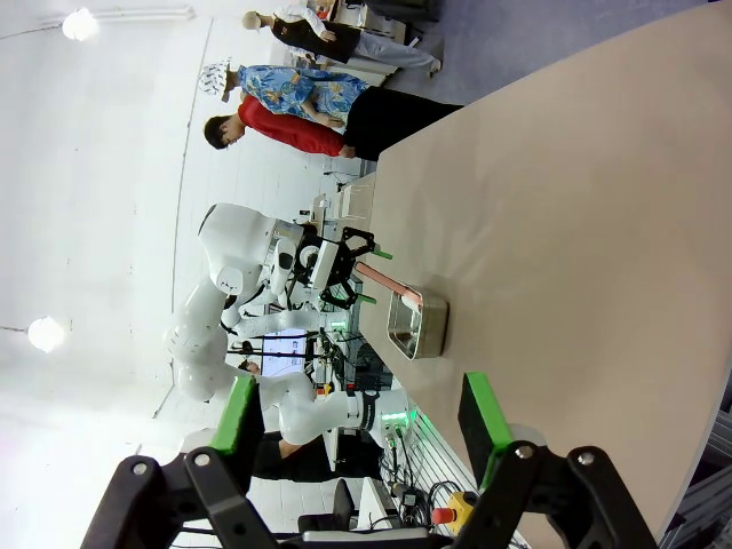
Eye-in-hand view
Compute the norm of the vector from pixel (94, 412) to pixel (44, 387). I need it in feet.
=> approximately 2.6 feet
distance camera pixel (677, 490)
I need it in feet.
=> approximately 0.8 feet
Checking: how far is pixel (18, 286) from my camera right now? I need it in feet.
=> approximately 11.5 feet
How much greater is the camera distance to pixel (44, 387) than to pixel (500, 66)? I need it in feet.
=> approximately 4.6 feet
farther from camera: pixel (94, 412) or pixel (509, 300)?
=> pixel (94, 412)
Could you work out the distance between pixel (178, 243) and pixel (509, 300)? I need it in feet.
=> approximately 13.3 feet
